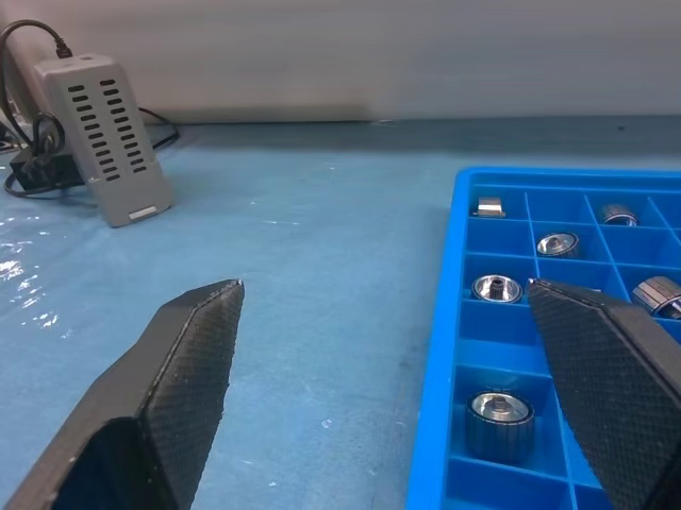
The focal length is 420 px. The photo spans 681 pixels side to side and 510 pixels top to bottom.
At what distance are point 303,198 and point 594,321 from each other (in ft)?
1.462

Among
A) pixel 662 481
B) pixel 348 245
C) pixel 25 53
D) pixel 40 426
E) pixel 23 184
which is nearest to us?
pixel 662 481

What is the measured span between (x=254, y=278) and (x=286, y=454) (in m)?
0.178

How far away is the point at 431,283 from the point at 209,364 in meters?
0.284

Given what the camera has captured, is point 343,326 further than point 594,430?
Yes

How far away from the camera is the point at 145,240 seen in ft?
1.487

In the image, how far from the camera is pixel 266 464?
22.1 cm

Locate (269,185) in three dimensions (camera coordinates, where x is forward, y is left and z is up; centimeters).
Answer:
(54.4, 9.8, 9.6)

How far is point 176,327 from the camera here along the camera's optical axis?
74 mm

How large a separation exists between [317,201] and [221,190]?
14.2 cm

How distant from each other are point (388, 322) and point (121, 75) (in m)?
0.376

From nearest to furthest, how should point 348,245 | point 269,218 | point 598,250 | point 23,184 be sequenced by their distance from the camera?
point 598,250, point 348,245, point 269,218, point 23,184

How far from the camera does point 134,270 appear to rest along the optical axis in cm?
40.4

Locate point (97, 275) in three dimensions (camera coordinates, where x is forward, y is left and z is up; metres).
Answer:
(0.402, 0.243, -0.017)

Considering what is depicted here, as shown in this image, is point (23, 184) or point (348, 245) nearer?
point (348, 245)

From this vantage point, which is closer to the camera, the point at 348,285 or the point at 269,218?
the point at 348,285

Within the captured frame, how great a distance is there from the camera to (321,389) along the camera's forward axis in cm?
26.2

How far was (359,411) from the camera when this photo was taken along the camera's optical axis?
0.811ft

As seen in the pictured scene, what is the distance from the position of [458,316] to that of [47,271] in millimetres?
409

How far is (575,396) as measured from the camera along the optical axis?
0.084 m

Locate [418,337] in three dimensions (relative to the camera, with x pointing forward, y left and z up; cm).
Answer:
(29.6, -5.3, -5.7)

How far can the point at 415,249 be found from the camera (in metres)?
0.390

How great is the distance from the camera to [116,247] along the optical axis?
0.447m
